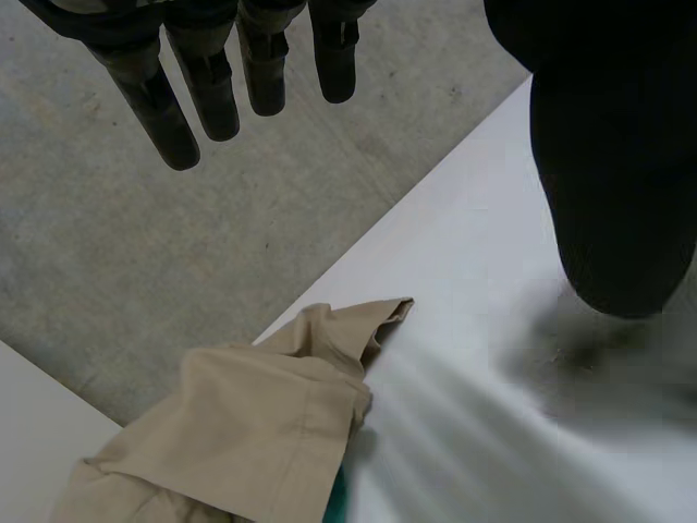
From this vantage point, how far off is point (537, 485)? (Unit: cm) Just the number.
22.6

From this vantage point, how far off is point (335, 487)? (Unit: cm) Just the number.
31.4

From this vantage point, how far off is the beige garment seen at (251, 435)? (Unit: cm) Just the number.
29.0

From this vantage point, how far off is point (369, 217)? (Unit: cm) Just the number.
73.9

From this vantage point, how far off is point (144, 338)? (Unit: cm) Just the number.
65.9

